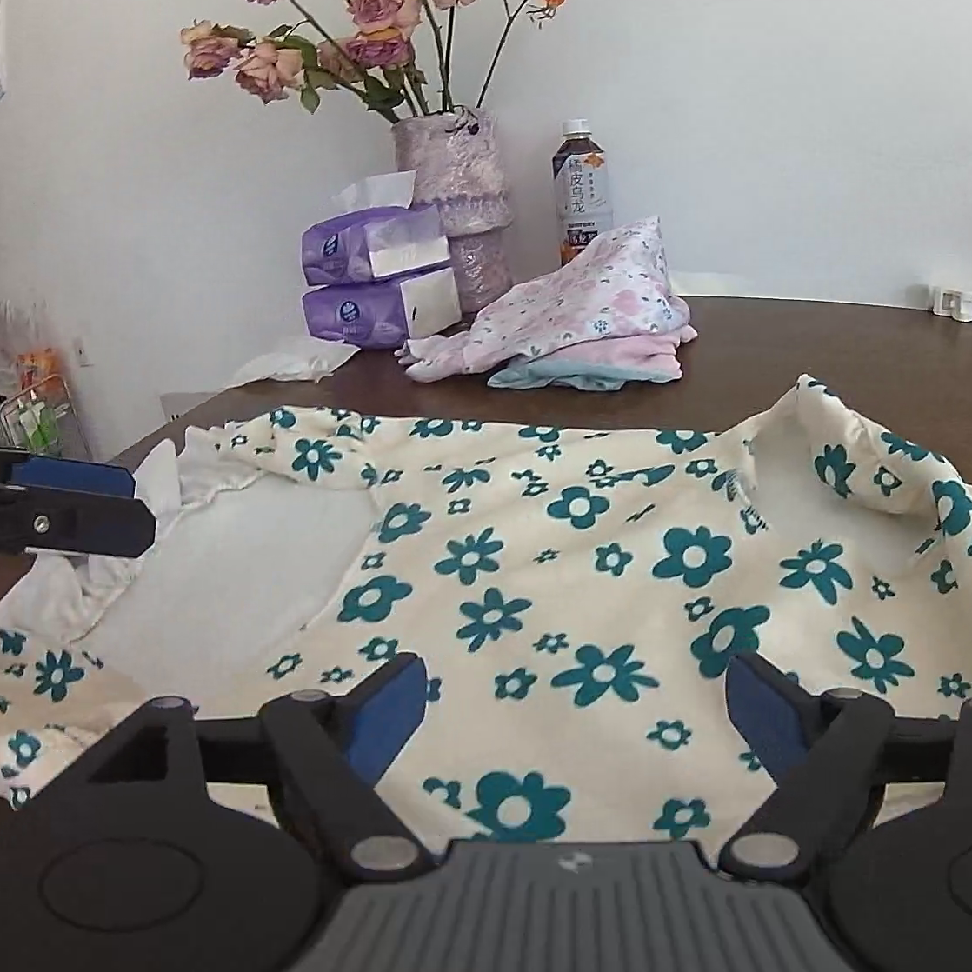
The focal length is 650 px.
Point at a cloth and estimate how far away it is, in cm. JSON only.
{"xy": [614, 292], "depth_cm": 47.5}
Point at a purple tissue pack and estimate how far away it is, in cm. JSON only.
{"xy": [368, 244], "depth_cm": 54.6}
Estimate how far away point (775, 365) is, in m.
0.474
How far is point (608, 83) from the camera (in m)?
0.625
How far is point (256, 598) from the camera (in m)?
0.271
